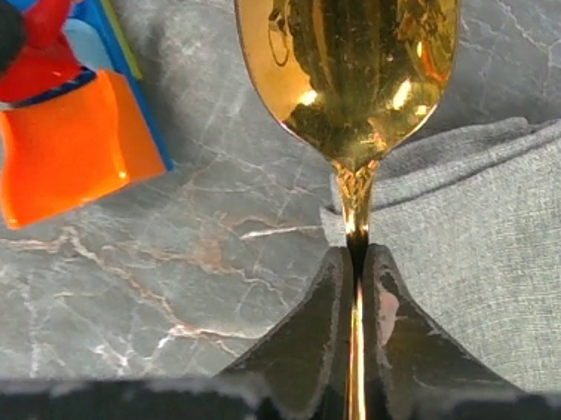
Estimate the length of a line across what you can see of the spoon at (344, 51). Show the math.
Physical span: about 4.1 cm
Edge pixels: (244, 51), (453, 51)
Apparent span = 453 - 244 = 209 px
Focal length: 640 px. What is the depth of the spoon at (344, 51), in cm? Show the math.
Distance = focal length * physical span / apparent span = 640 * 4.1 / 209 = 12.6 cm
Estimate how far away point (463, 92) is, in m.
0.22
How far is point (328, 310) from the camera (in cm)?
10.4
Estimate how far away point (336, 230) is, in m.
0.21
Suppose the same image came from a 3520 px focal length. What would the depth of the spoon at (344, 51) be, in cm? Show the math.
Distance = focal length * physical span / apparent span = 3520 * 4.1 / 209 = 69.1 cm
